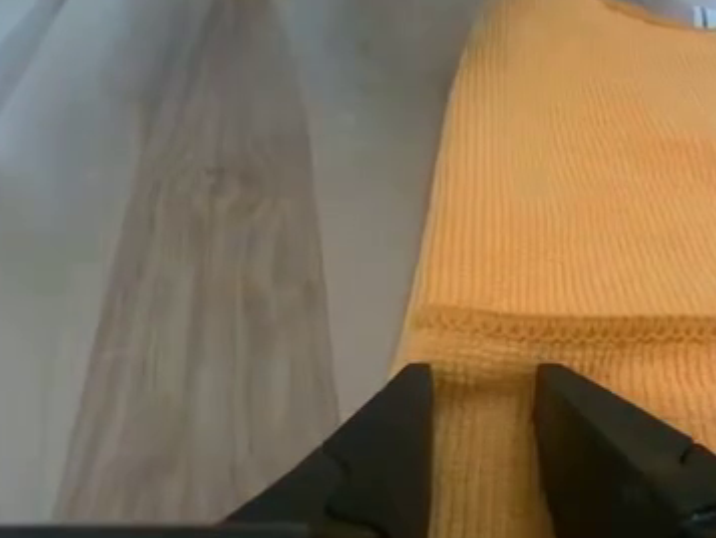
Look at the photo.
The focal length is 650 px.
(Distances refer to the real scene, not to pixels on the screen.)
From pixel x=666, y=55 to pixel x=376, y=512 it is 21.0 cm.
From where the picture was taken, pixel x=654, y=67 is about 20.8 cm away.
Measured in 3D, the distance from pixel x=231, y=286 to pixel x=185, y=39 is 13.3 cm.
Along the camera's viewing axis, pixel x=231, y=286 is 14.3 cm out.
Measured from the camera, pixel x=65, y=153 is 18.5 cm away.
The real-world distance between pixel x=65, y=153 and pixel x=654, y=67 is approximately 18.3 cm.
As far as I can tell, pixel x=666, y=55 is 21.5 cm from the camera.
